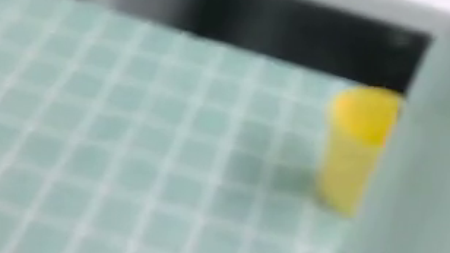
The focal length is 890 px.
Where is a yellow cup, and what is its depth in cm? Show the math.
Location: (358, 144)
Opposite edges: (324, 201), (374, 87)
Size in the image = sqrt((374 - 324)^2 + (201 - 87)^2) = 124 px
Actual size ≈ 9.9 cm
Distance = focal length * actual size / size in the image = 890 * 9.9 / 124 = 71.1 cm
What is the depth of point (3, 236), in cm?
62.6
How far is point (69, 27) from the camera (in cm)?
84.7
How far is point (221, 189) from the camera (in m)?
0.703
